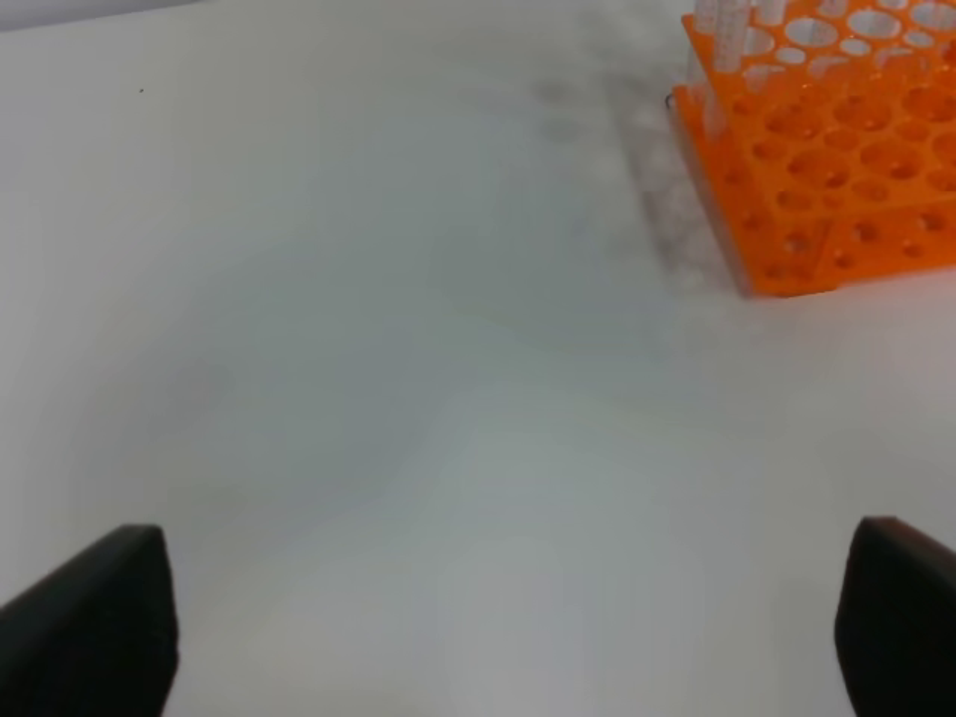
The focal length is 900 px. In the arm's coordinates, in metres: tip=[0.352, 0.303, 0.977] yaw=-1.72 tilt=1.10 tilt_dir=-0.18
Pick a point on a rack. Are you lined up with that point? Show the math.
Rack: at (822, 165)
Spot straight below the gripper: below the picture
Gap right in the picture ≈ 0.159 m
Gap up in the picture ≈ 0.278 m
Picture right, in the arm's axes = (cos(yaw), sin(yaw)) = (cos(-1.72), sin(-1.72)) = (-0.149, -0.989)
Picture up, in the arm's axes = (-sin(yaw), cos(yaw)) = (0.989, -0.149)
Move = gap right × picture right + gap up × picture up = 0.159 × (-0.149, -0.989) + 0.278 × (0.989, -0.149) = (0.251, -0.199) m
Target = tip + move = (0.352, 0.303) + (0.251, -0.199) = (0.603, 0.104) m
Distance to move = √(0.251² + (-0.199)²) = 0.320 m
Lined up (within 0.02 m)? 0.320 ≥ 0.02, so no
